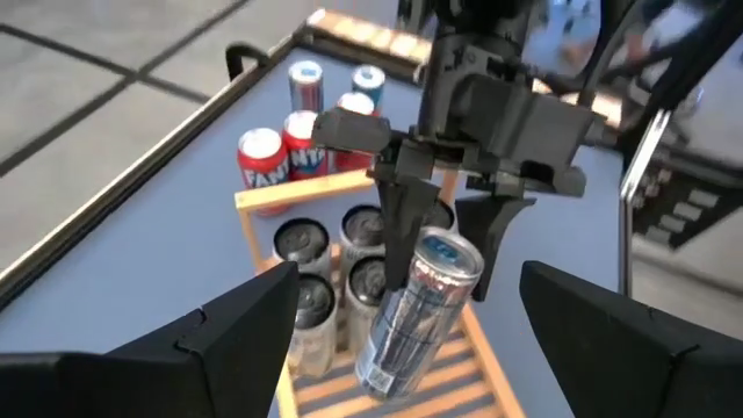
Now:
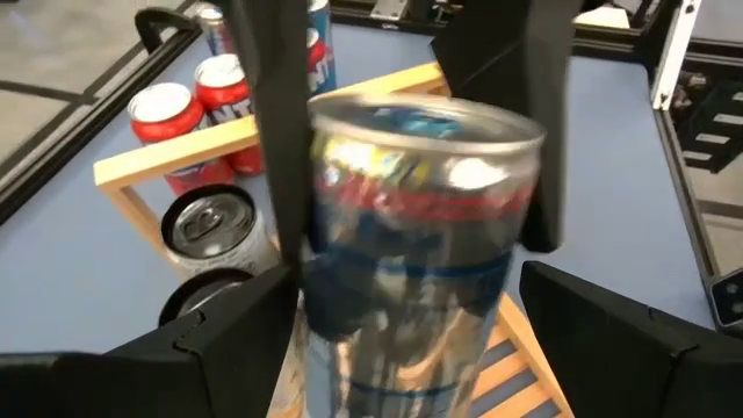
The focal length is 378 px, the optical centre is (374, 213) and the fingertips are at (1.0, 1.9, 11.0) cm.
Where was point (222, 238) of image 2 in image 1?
[308, 253]
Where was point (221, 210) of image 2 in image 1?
[309, 235]
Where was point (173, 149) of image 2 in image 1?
[280, 191]
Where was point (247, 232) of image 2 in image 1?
[323, 252]
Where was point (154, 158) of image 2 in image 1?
[269, 195]
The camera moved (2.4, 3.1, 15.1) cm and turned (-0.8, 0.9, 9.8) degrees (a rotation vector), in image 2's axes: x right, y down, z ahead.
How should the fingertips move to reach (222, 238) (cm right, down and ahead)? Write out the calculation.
Same point in image 1: (308, 253)
Lens distortion: small
With the camera's turn undone = (308, 253) rotated by (0.8, -0.9, -9.8) degrees = (309, 259)
Shift in x = 309 - 222 = 87 px
Pixels from centre = 309 - 374 = -65 px
Depth = (focal length · move right - pixels from centre · move ahead) / shift = (378 · 2.4 - (-65) · 15.1) / 87 = (907.2 - (-981.5)) / 87 = 1888.7 / 87 = 21.7 cm
Right of the camera = (x - centre x) · depth / focal length = (222 - 374) · 21.7 / 378 = -8.7 cm
Down from the camera = (y - centre y) · depth / focal length = (238 - 213) · 21.7 / 378 = 1.4 cm
From the fingertips = (right, down, depth) - fingertips = (-8.7, 1.4, 21.7) - (1.0, 1.9, 11.0) = (-9.7, -0.5, 10.7) cm
If I closed now, would that point be between the fingertips? no
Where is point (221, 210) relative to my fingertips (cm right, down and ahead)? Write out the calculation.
Same point in image 1: (309, 235)
Lens distortion: small
With the camera's turn undone = (309, 235) rotated by (0.8, -0.9, -9.8) degrees = (307, 241)
Shift in x = 307 - 221 = 86 px
Pixels from centre = 307 - 374 = -67 px
Depth = (focal length · move right - pixels from centre · move ahead) / shift = (378 · 2.4 - (-67) · 15.1) / 86 = (907.2 - (-1011.7)) / 86 = 1918.9 / 86 = 22.3 cm
Right of the camera = (x - centre x) · depth / focal length = (221 - 374) · 22.3 / 378 = -9.0 cm
Down from the camera = (y - centre y) · depth / focal length = (210 - 213) · 22.3 / 378 = -0.2 cm
From the fingertips = (right, down, depth) - fingertips = (-9.0, -0.2, 22.3) - (1.0, 1.9, 11.0) = (-10.0, -2.1, 11.3) cm
If I closed now, would that point be between the fingertips? no
